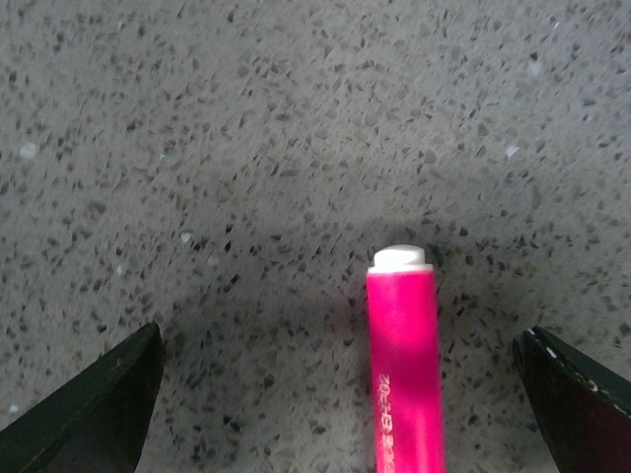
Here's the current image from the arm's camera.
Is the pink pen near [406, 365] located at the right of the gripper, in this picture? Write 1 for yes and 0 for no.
1

